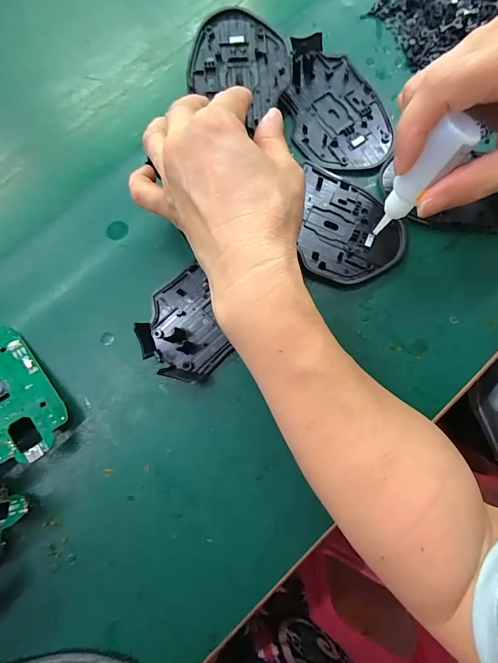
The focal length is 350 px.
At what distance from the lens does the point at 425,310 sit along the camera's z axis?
238 millimetres

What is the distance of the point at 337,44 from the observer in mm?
284

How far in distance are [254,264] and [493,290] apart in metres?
0.187

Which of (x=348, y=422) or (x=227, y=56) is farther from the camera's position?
(x=227, y=56)

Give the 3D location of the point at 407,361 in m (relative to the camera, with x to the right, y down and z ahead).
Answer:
(0.113, 0.021, 0.231)

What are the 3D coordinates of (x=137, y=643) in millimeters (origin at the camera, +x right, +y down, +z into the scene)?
(-63, 188, 219)

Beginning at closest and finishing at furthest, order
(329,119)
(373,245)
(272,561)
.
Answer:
(272,561)
(373,245)
(329,119)

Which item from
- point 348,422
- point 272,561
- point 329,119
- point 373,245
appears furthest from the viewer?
point 329,119

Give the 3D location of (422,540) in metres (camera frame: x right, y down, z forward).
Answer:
(0.083, 0.099, 0.152)

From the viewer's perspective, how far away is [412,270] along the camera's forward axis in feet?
0.795

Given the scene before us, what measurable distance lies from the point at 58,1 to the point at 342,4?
0.277m

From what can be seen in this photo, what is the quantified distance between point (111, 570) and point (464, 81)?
330 mm

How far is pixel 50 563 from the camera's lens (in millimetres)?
238

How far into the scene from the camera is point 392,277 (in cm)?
24.3

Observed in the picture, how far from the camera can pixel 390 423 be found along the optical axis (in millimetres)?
168

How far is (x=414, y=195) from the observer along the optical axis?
0.632 ft

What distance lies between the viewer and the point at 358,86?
271 mm

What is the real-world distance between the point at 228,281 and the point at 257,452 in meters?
0.123

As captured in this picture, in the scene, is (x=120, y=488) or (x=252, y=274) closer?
(x=252, y=274)

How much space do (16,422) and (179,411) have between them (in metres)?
0.098

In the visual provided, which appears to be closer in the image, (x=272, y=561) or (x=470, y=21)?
(x=272, y=561)

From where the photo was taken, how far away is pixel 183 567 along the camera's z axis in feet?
0.742

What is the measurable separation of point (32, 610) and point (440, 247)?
1.172ft
